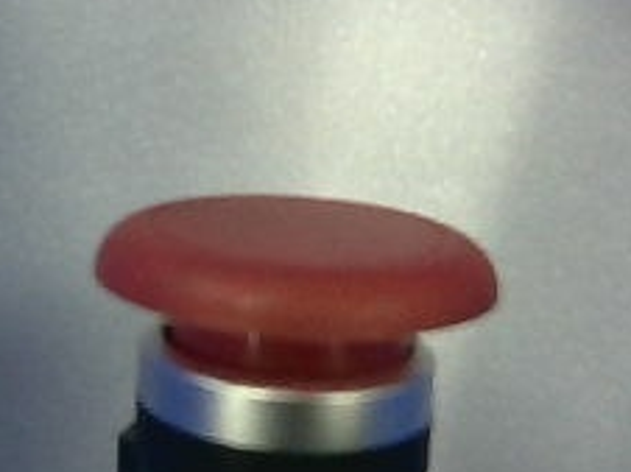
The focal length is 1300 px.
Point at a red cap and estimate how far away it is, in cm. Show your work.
Position in the image: (269, 289)
Endpoints: (110, 290), (495, 290)
Size in pixels = 495 - 110 = 385 px
True size ≈ 4.0 cm
Depth = focal length * true size / size in pixels = 1300 * 4.0 / 385 = 13.5 cm
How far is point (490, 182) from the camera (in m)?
0.168
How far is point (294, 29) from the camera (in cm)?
16.6
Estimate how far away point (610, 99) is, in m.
0.166
